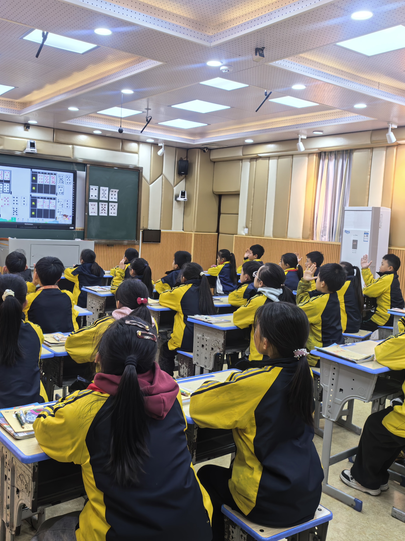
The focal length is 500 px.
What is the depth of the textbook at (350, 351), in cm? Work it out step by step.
Opposite edges: (315, 348), (378, 342)
Real size ≈ 34.0 cm
Size in the image = √((378 - 315)² + (348 - 342)²) = 63 px
Distance from the camera = focal length · real size / size in the image = 500 · 34.0 / 63 = 269.8 cm
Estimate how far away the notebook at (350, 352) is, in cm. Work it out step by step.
Opposite edges: (316, 349), (378, 343)
Real size ≈ 33.7 cm
Size in the image = √((378 - 316)² + (349 - 343)²) = 62 px
Distance from the camera = focal length · real size / size in the image = 500 · 33.7 / 62 = 271.8 cm
